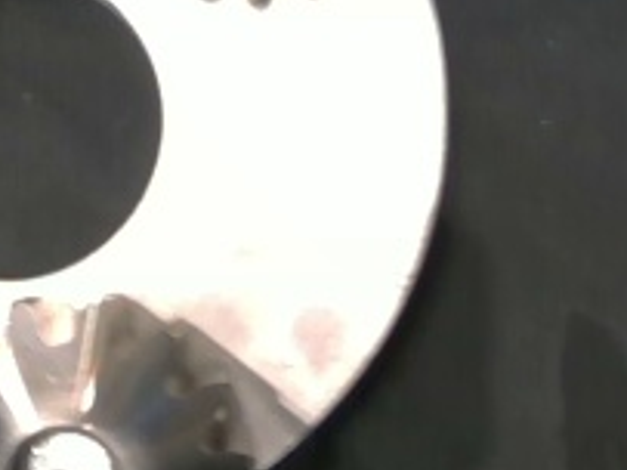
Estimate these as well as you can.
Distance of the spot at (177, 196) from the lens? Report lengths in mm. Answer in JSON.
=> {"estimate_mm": 164}
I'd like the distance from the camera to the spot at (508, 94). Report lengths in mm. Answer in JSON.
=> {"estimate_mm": 174}
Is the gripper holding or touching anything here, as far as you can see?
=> No gripper contact visible
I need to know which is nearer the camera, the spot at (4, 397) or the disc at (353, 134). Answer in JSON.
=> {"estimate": "spot at (4, 397)"}
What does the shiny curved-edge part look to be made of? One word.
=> Metal
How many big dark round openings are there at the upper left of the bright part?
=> There is one big dark opening there.
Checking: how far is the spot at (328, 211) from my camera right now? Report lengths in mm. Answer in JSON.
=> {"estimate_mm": 167}
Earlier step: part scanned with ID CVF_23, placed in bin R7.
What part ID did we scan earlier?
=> CVF_23
